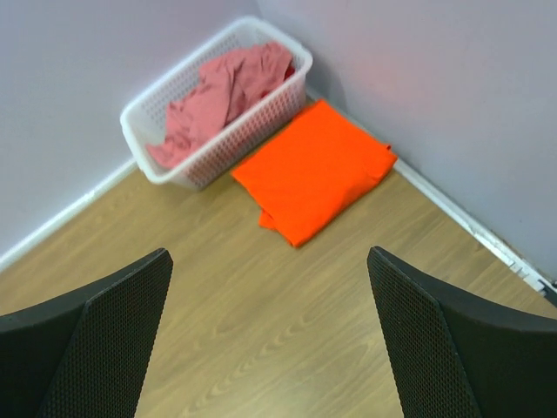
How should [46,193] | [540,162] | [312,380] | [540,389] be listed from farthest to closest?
1. [46,193]
2. [312,380]
3. [540,162]
4. [540,389]

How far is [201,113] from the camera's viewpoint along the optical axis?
0.62 m

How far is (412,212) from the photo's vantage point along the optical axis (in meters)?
0.50

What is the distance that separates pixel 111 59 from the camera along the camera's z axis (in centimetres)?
63.4

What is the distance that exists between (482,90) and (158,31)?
1.868ft

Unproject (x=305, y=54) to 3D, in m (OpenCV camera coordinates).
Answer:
(0.044, -0.267, 0.582)

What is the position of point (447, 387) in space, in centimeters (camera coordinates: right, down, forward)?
(4.0, 4.2, 8.0)

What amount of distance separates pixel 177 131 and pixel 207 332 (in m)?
0.36

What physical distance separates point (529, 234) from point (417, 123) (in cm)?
20.2

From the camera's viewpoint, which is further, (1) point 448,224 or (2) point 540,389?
(1) point 448,224

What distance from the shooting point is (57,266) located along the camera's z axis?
69.6cm

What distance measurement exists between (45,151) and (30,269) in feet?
0.83

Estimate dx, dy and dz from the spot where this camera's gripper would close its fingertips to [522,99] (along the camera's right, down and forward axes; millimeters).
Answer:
(230, -123, 166)

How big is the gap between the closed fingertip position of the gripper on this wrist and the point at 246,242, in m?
0.43

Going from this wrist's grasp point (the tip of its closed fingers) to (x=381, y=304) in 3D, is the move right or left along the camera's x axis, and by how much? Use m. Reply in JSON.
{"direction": "right", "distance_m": 0.045}

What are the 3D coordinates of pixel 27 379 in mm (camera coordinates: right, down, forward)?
(-50, 33, 67)

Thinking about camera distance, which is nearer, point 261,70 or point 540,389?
point 540,389

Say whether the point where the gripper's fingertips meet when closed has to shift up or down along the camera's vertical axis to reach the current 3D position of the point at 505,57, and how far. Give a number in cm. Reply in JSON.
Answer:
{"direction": "up", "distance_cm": 15.6}

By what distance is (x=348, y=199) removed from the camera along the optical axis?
0.53 metres

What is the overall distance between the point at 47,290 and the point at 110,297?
2.360 ft

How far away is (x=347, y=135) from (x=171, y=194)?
36.0 cm

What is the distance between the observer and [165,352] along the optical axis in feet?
1.73

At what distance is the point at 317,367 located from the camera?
1.456 feet

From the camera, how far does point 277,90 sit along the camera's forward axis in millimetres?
567

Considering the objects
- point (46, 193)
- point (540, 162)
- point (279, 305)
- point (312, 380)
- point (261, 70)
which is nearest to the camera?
point (540, 162)

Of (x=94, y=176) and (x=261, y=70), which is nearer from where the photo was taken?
(x=261, y=70)

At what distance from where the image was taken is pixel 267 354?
0.47m
